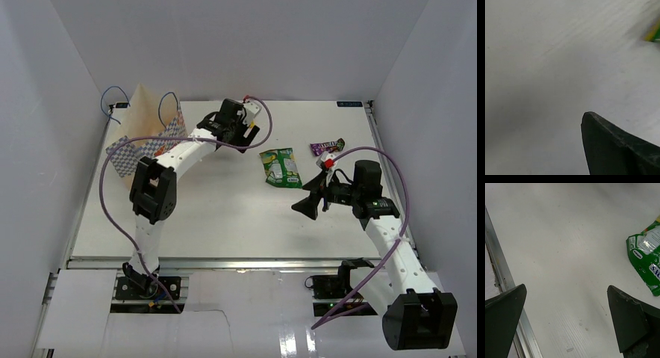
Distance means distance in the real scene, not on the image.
> Pixel [560, 68] and pixel [600, 15]: distance?
Roughly 5.4 centimeters.
> Estimate the distance between the camera and pixel [600, 15].
The camera is 23.0 centimeters from pixel [600, 15].
> What is the distance between the camera and pixel [630, 32]?
Approximately 23.1 centimeters.
> Is distance camera to pixel [513, 1] smaller than 40 centimeters?
Yep
> Estimate how far from the lens pixel [560, 68] is.
Around 23.6 centimeters.
> Compute the depth of pixel [570, 50] in camera coordinates.
Close to 23.4 centimeters.
